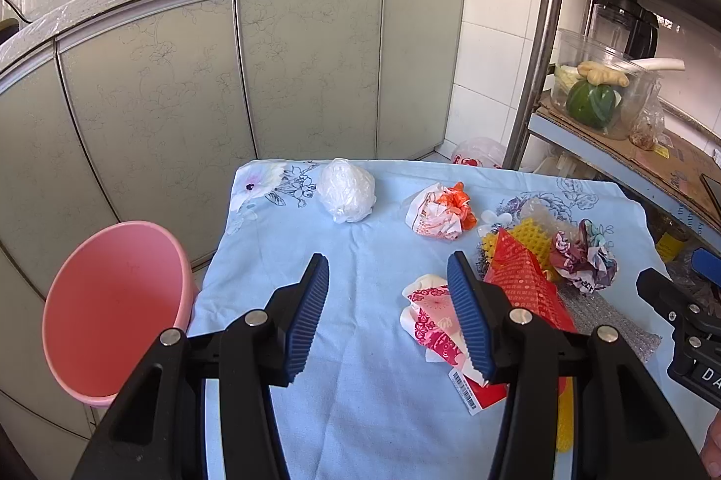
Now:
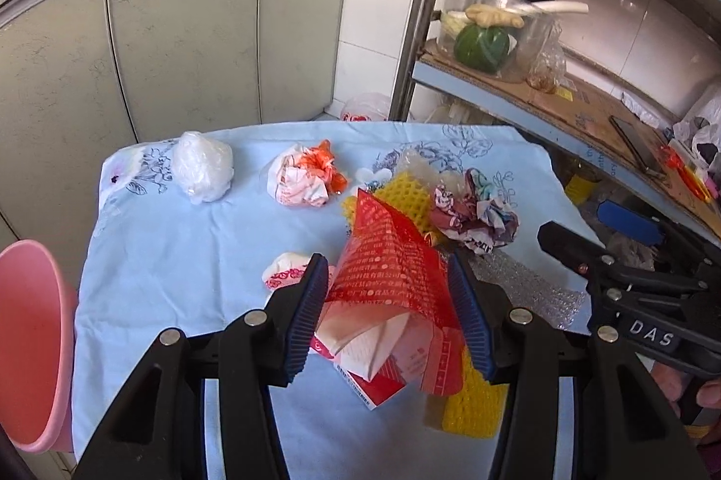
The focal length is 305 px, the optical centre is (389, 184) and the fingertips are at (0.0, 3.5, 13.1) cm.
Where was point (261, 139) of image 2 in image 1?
[399, 174]
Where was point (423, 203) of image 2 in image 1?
[543, 246]
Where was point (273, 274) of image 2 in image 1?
[416, 290]
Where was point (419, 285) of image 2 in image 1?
[546, 310]
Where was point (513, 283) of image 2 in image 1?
[606, 320]
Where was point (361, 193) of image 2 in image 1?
[502, 232]
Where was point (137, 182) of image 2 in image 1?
[277, 194]
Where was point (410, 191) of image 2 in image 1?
[534, 234]
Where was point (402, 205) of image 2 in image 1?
[528, 245]
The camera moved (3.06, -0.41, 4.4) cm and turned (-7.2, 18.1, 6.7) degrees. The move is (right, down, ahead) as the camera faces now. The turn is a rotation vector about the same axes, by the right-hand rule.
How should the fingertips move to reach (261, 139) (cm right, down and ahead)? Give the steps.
Match in image 1: (399, 174)
Lens distortion: too large to triangulate
Estimated depth: about 29.8 cm
Right of the camera: about -13.5 cm
Down from the camera: about -4.7 cm
Offset = (right, down, depth) - fingertips = (-13.5, -4.7, 29.8) - (0.0, 3.5, 13.1) = (-13.5, -8.2, 16.7) cm
Would the fingertips close on that exact spot? no
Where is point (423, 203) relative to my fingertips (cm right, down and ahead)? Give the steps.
Match in image 1: (543, 246)
Lens distortion: too large to triangulate
Estimated depth: about 21.2 cm
Right of the camera = (x - centre x) * depth / focal length = (423 - 389) * 21.2 / 305 = 2.4 cm
Down from the camera = (y - centre y) * depth / focal length = (203 - 184) * 21.2 / 305 = 1.3 cm
Offset = (right, down, depth) - fingertips = (2.4, 1.3, 21.2) - (0.0, 3.5, 13.1) = (2.4, -2.2, 8.1) cm
Would the fingertips close on that exact spot? no
